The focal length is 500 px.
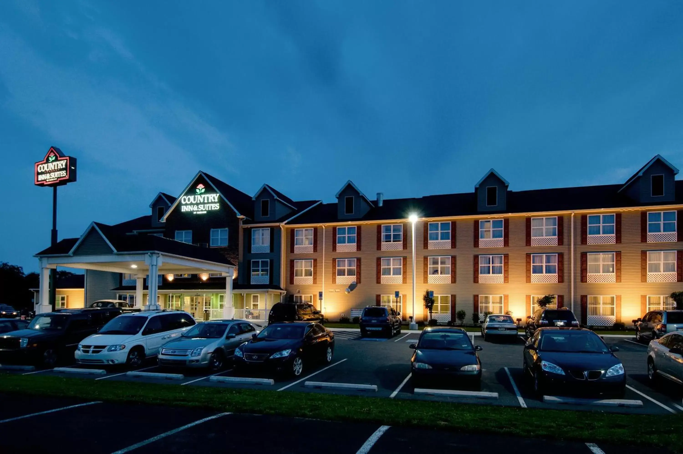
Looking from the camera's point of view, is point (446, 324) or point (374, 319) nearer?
point (374, 319)

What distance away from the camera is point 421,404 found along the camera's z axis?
34.7 feet

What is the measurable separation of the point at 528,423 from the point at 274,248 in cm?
3535

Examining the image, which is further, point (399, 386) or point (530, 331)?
point (530, 331)

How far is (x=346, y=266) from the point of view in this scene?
1639 inches

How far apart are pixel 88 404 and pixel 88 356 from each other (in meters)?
5.85

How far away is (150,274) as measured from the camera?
2869 cm

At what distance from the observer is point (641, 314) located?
34.3 meters

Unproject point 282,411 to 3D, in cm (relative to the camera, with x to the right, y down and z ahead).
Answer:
(-114, 357, 973)

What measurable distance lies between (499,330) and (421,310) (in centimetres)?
1387

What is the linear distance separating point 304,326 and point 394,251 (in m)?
25.0

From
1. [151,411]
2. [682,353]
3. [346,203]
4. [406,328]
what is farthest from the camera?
[346,203]

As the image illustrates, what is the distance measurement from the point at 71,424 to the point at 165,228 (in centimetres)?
3926

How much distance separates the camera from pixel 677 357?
11.8 m

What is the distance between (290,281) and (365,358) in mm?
24753

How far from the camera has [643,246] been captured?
3484 centimetres

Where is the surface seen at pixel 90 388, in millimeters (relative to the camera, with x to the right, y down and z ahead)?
(-6122, 3923, 12219)

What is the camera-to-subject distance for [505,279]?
37.6 meters

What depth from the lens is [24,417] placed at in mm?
9375

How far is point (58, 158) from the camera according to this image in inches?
1451

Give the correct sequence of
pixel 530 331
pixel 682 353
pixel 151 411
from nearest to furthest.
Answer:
pixel 151 411 → pixel 682 353 → pixel 530 331

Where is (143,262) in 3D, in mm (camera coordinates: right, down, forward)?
(-13719, 2485, 34719)

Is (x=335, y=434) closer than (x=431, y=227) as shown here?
Yes
